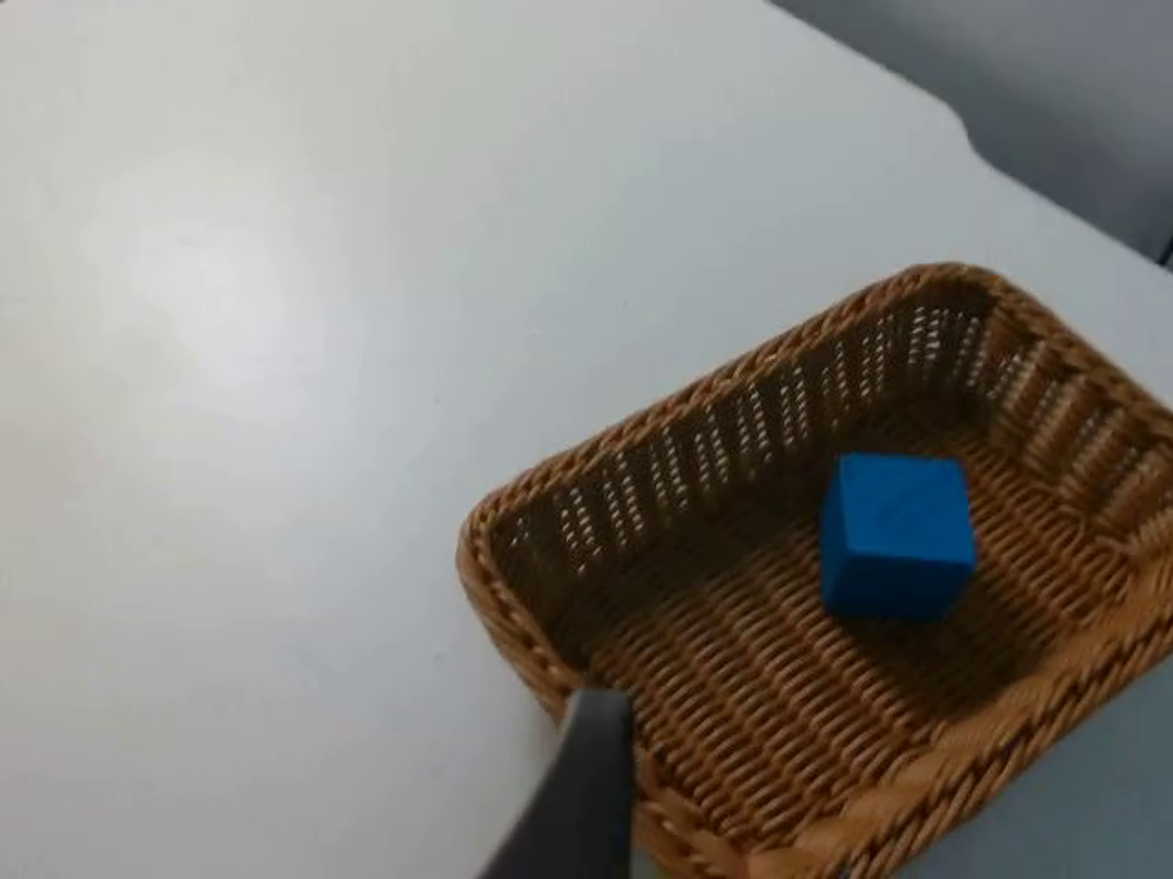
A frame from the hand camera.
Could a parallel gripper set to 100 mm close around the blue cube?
yes
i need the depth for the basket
489 mm
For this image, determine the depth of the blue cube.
432 mm
